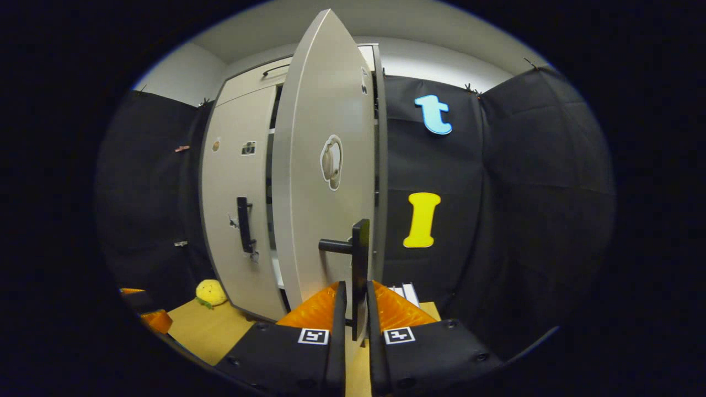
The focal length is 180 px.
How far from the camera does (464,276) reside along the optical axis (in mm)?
701

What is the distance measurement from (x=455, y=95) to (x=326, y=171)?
0.92m

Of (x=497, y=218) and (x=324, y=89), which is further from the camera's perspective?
(x=497, y=218)

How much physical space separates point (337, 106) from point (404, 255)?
70.7 centimetres

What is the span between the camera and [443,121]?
638 mm

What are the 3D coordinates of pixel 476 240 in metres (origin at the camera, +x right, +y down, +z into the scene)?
(0.590, 0.204, 0.686)

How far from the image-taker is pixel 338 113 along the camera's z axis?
17.1 centimetres

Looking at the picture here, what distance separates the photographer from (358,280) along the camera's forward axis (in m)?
0.12

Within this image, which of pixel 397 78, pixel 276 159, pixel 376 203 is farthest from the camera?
pixel 397 78

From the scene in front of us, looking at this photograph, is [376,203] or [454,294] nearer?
[376,203]

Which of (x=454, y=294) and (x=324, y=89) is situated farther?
(x=454, y=294)

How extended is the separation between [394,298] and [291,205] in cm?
10.3

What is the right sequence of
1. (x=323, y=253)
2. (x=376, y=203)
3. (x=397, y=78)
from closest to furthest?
(x=323, y=253) < (x=376, y=203) < (x=397, y=78)

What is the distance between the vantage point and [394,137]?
0.66 metres

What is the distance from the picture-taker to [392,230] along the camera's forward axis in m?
0.70

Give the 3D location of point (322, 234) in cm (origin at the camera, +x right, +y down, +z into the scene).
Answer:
(-2.8, 3.2, 15.3)

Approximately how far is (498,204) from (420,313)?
0.88 metres

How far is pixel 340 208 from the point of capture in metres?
0.19

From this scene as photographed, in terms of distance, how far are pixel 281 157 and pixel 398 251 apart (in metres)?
0.71

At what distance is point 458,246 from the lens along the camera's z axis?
0.70 m

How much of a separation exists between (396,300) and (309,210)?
0.327 feet

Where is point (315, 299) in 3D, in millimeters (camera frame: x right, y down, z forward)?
(-28, 79, 108)

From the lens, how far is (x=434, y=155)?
0.67 meters
